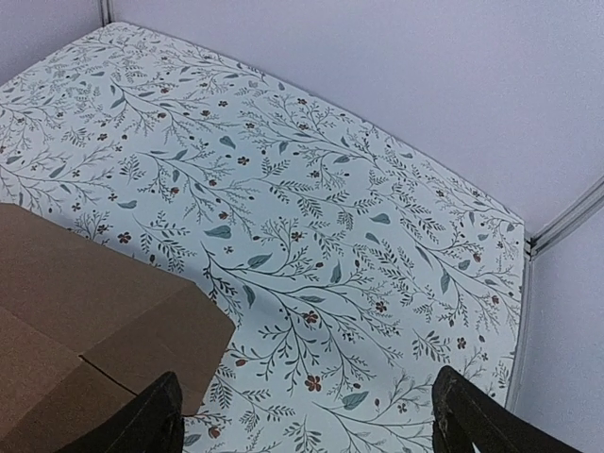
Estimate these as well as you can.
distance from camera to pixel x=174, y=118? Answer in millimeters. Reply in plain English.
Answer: Looking through the camera, pixel x=174, y=118 is about 480 millimeters away.
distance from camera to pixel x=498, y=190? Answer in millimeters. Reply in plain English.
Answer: Looking through the camera, pixel x=498, y=190 is about 532 millimeters away.
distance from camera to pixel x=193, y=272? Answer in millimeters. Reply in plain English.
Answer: Looking through the camera, pixel x=193, y=272 is about 352 millimeters away.
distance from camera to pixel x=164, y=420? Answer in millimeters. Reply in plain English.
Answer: Looking through the camera, pixel x=164, y=420 is about 78 millimeters away.
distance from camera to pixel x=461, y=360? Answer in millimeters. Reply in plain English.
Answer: Looking through the camera, pixel x=461, y=360 is about 358 millimeters away.
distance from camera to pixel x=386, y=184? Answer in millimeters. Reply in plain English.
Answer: Looking through the camera, pixel x=386, y=184 is about 497 millimeters away.
